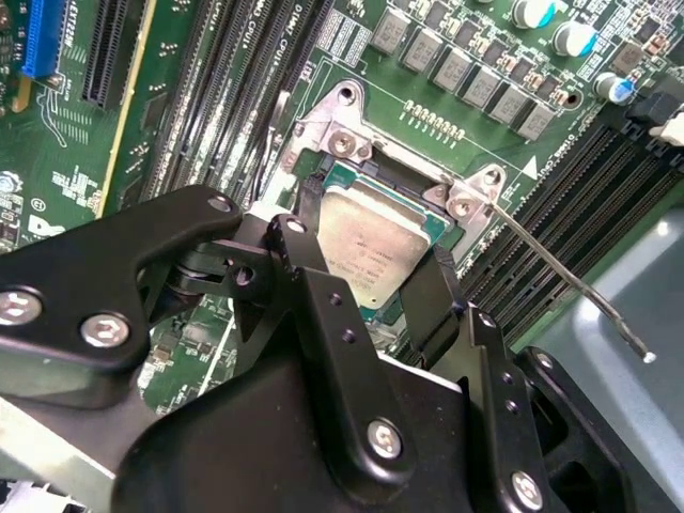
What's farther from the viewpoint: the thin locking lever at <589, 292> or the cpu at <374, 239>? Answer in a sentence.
Of the two, the thin locking lever at <589, 292> and the cpu at <374, 239>, the farther is the cpu.
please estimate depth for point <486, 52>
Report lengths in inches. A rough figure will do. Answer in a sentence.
The camera sees point <486, 52> at a depth of 5 in.
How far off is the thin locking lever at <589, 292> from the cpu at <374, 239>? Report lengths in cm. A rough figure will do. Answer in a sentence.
The estimated distance from the thin locking lever at <589, 292> to the cpu at <374, 239> is 7 cm.
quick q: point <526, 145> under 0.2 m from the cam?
Yes.
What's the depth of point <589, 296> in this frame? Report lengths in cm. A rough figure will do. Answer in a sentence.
The camera sees point <589, 296> at a depth of 10 cm.
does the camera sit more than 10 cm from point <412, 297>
Yes.
